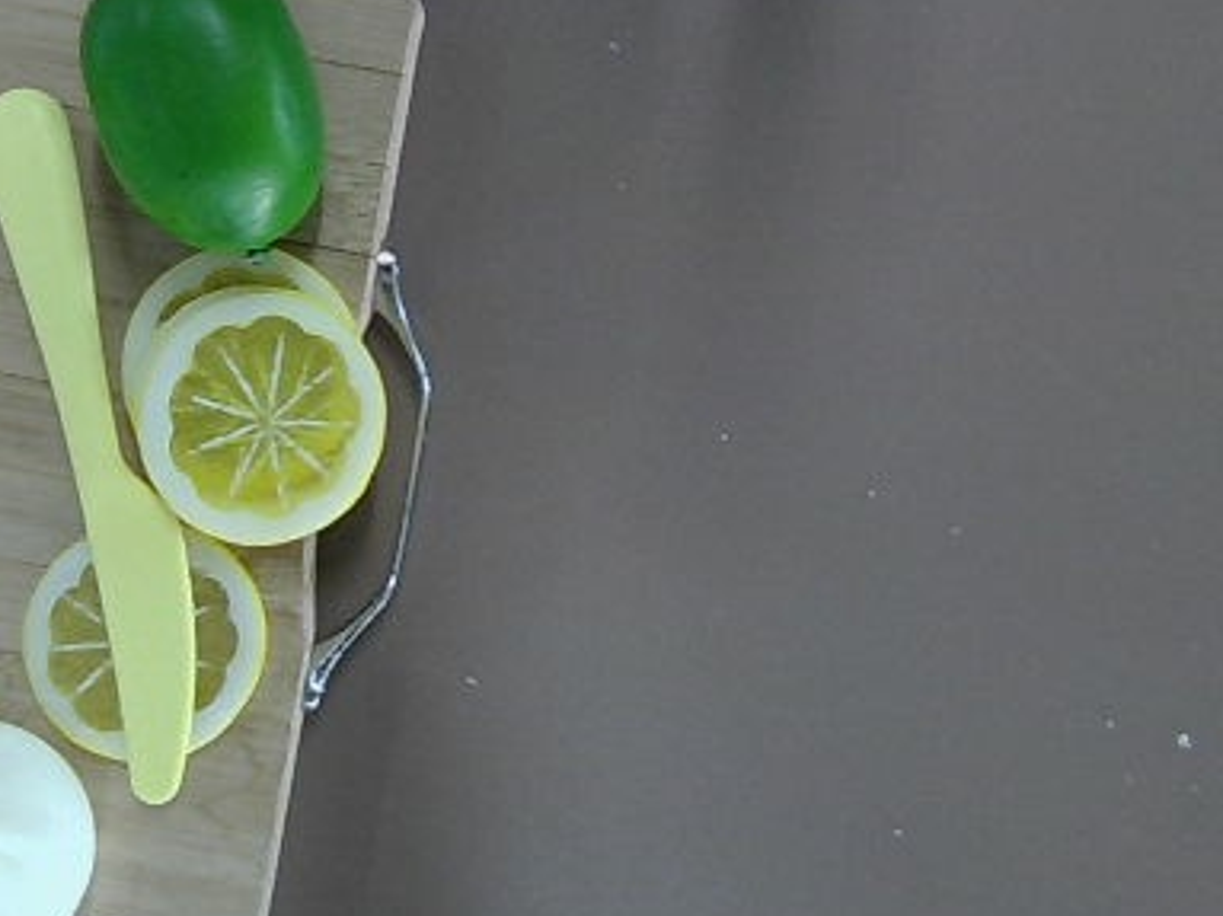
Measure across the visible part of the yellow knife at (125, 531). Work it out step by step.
Real span: about 16.8 cm
Opposite edges: (21, 91), (183, 771)
Span in pixels = sqrt((183 - 21)^2 + (771 - 91)^2) = 699 px
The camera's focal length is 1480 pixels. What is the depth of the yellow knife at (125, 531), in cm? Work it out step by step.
Depth = focal length * real span / span in pixels = 1480 * 16.8 / 699 = 35.6 cm
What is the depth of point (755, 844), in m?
0.373
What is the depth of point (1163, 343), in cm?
36.9
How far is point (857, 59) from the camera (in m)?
0.371
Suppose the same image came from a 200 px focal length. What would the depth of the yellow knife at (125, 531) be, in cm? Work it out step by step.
Depth = focal length * real span / span in pixels = 200 * 16.8 / 699 = 4.8 cm
